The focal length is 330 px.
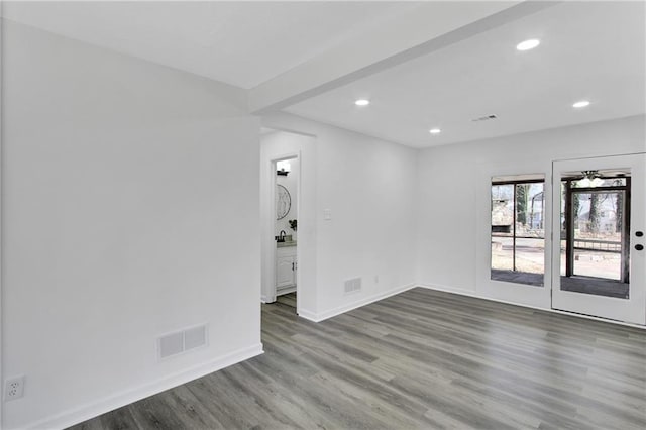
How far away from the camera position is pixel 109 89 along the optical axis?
93.4 inches

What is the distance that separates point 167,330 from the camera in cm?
265

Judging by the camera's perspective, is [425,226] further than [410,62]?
Yes

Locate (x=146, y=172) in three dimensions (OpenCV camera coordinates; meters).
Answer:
(-1.35, -0.33, 2.54)

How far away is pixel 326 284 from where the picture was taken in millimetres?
4340

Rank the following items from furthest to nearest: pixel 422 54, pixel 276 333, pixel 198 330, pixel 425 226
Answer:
pixel 425 226 → pixel 276 333 → pixel 198 330 → pixel 422 54

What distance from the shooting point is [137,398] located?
8.05ft

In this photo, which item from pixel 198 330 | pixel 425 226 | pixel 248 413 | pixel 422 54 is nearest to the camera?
pixel 422 54

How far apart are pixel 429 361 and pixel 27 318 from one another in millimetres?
3102

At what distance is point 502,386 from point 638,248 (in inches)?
113

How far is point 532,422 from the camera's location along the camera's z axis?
2.23m

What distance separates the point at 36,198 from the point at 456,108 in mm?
3784

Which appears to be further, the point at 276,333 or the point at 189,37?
the point at 276,333

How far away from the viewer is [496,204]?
5168mm

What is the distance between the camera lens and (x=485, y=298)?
5.20m

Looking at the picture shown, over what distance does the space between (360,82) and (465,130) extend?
2.43 metres

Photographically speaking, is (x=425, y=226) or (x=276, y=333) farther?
(x=425, y=226)

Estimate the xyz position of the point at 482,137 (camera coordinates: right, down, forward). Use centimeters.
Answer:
(248, -119, 512)

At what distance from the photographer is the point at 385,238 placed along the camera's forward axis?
5281 mm

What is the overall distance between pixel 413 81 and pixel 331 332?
278 cm

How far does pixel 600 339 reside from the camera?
3.60m

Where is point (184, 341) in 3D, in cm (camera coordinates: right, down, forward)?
(-115, 105, 274)

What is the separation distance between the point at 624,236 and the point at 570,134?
4.75ft
